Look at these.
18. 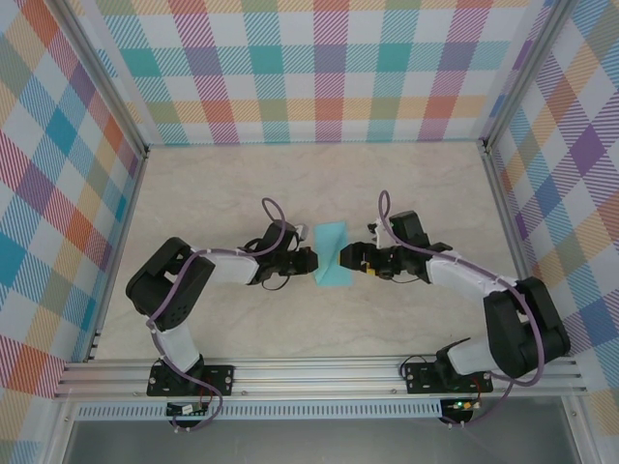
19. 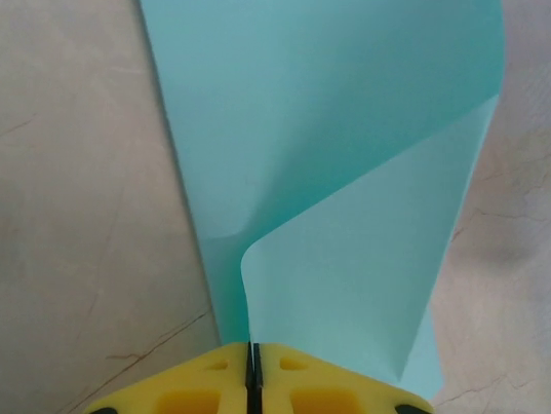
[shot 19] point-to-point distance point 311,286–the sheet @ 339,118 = 5.5 centimeters.
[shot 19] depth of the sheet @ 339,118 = 13.5 centimeters.
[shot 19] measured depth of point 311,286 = 12.4 centimeters.
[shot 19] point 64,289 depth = 7.8 centimeters.
